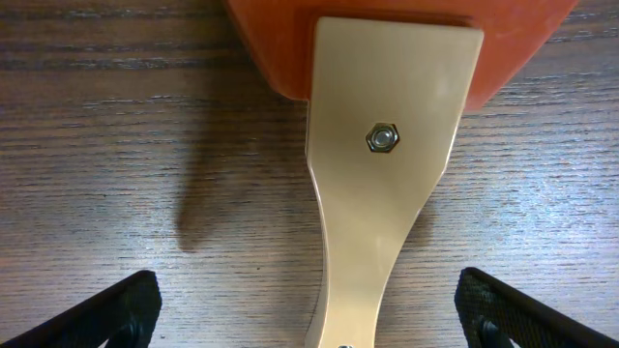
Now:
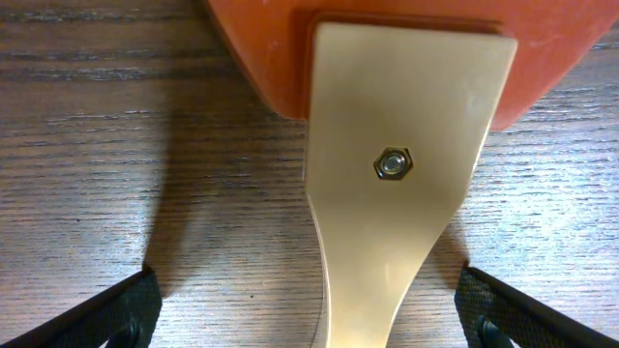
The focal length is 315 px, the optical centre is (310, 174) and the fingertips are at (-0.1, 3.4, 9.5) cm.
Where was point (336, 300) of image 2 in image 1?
[334, 272]
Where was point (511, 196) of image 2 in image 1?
[491, 174]
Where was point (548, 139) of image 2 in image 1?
[522, 122]
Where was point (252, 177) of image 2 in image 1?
[261, 155]
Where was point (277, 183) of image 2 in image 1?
[282, 161]
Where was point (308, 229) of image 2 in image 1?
[309, 204]
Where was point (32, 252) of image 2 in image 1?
[62, 226]
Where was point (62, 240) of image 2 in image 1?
[89, 214]
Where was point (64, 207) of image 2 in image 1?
[93, 183]
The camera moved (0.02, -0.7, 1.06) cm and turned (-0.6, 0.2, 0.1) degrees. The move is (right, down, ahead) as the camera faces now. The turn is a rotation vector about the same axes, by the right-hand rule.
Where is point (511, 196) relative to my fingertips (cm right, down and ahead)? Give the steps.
Match in image 1: (491, 174)
Lens distortion: small
With the camera's turn undone = (491, 174) rotated by (0.6, -0.2, -0.1) degrees = (490, 170)
Disparity in y = 170 - 196 = -26 px
Pixels from centre = 170 - 174 = -4 px
Depth = (focal length * move down - pixels from centre * move ahead) / disparity = (315 * (-0.7) - (-4) * 1.06) / (-26) = (-220.5 - (-4.24)) / (-26) = -216.26 / (-26) = 8.3 cm
Right of the camera = (x - centre x) * depth / focal length = (511 - 310) * 8.3 / 315 = 5.3 cm
Down from the camera = (y - centre y) * depth / focal length = (196 - 174) * 8.3 / 315 = 0.6 cm
From the fingertips = (right, down, depth) - fingertips = (5.3, 0.6, 8.3) - (-0.1, 3.4, 9.5) = (5.4, -2.8, -1.2) cm
Between the fingers? no
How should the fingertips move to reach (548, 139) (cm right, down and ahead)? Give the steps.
Match in image 1: (522, 122)
Lens distortion: small
With the camera's turn undone = (522, 122) rotated by (0.6, -0.2, -0.1) degrees = (521, 118)
Disparity in x = 521 - 548 = -27 px
Pixels from centre = 521 - 310 = 211 px
Depth = (focal length * move right - pixels from centre * move ahead) / disparity = (315 * 0.02 - 211 * 1.06) / (-27) = (6.3 - 223.66) / (-27) = -217.36 / (-27) = 8.1 cm
Right of the camera = (x - centre x) * depth / focal length = (548 - 310) * 8.1 / 315 = 6.1 cm
Down from the camera = (y - centre y) * depth / focal length = (139 - 174) * 8.1 / 315 = -0.9 cm
From the fingertips = (right, down, depth) - fingertips = (6.1, -0.9, 8.1) - (-0.1, 3.4, 9.5) = (6.2, -4.3, -1.4) cm
Between the fingers? no
